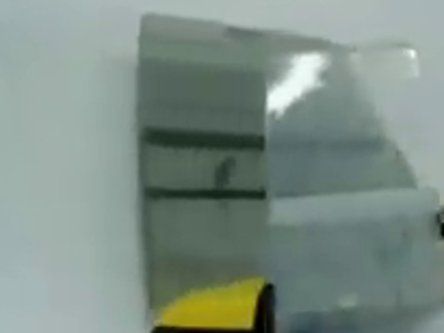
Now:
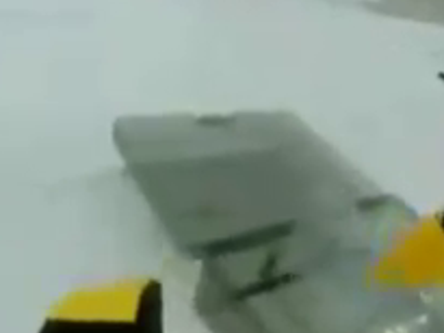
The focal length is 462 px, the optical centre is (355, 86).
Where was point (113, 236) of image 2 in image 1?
[111, 114]
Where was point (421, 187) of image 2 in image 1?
out of view
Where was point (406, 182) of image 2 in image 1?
out of view
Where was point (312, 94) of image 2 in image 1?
[398, 37]
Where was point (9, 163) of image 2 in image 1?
[57, 42]
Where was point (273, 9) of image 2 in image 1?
out of view
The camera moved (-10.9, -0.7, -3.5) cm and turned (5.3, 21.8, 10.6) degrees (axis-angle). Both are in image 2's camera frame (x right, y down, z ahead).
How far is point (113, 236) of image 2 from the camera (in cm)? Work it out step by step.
Match in image 1: (111, 114)
Lens distortion: too large to triangulate
Estimated depth ~ 23.5 cm
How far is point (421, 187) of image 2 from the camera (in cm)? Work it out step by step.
Match in image 1: out of view, so can't triangulate
Estimated depth ~ 45.5 cm
